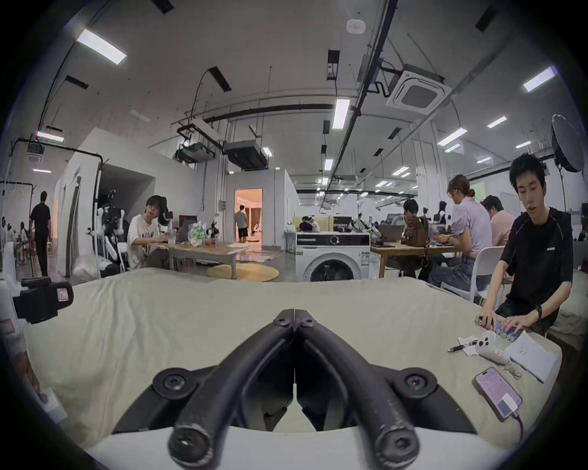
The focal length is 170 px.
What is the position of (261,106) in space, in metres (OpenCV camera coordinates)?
(-1.066, -4.238, 4.641)

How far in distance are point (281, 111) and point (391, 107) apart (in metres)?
3.991

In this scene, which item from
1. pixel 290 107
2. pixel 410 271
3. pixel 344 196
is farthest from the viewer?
pixel 344 196

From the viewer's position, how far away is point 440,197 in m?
4.742

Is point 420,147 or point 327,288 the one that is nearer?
point 327,288

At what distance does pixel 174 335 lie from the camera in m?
0.377

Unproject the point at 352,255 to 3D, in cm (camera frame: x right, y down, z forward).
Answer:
(44.6, 15.3, 128.7)

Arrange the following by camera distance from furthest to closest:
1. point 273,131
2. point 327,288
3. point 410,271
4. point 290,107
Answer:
point 273,131
point 290,107
point 410,271
point 327,288

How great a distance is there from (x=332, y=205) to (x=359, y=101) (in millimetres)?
5181

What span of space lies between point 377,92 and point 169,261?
447.2cm

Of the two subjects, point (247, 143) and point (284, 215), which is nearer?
point (247, 143)

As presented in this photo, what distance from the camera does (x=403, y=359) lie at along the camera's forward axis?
29.4 cm

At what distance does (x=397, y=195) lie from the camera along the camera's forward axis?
720.7cm

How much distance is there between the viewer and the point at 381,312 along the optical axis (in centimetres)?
56.7

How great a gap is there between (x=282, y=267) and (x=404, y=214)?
2846 mm

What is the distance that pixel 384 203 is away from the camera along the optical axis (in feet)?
24.919

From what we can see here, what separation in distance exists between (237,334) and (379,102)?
681.7cm

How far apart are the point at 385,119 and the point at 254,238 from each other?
716.4cm

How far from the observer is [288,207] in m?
6.965

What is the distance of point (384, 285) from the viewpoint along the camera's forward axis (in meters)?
0.871

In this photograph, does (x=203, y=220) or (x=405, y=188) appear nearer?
(x=203, y=220)

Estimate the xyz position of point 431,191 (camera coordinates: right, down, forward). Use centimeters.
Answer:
(495.3, -158.3, 490.4)

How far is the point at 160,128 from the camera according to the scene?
449.3cm
